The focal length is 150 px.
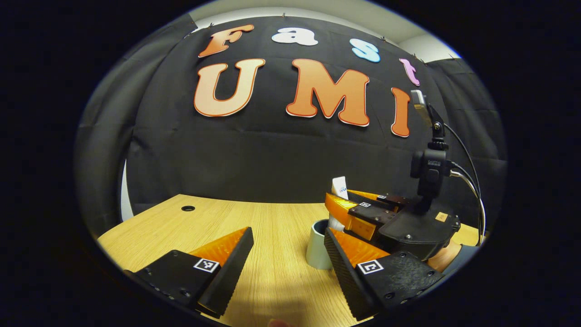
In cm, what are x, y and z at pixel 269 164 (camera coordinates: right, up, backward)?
(-8.0, 0.4, -56.9)

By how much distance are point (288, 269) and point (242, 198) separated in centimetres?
43.6

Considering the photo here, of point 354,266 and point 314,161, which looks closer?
point 354,266

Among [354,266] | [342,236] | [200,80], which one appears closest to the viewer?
[354,266]

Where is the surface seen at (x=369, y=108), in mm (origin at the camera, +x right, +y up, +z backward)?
(367, 296, -548)

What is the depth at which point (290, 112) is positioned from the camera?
52.2cm

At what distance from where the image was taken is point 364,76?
1.654 feet

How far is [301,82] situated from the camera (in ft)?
1.618

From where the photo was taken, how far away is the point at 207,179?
55.6 centimetres

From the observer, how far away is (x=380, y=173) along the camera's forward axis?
64.1 centimetres

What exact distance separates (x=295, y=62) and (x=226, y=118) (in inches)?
15.45

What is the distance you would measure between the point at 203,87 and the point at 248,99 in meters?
0.225

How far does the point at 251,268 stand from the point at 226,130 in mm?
518

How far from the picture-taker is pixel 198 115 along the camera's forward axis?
0.481 metres

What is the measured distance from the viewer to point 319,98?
0.516m

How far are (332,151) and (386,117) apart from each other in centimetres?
35.9

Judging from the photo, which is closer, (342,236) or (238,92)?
(342,236)

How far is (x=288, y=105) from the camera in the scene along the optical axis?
0.513 meters

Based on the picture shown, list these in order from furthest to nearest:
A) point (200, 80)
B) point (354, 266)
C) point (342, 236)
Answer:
point (200, 80)
point (342, 236)
point (354, 266)

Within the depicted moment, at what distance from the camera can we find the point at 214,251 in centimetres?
8.3

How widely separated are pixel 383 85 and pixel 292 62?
1.561 feet

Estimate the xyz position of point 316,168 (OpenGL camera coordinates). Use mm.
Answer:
(111, -12, -594)
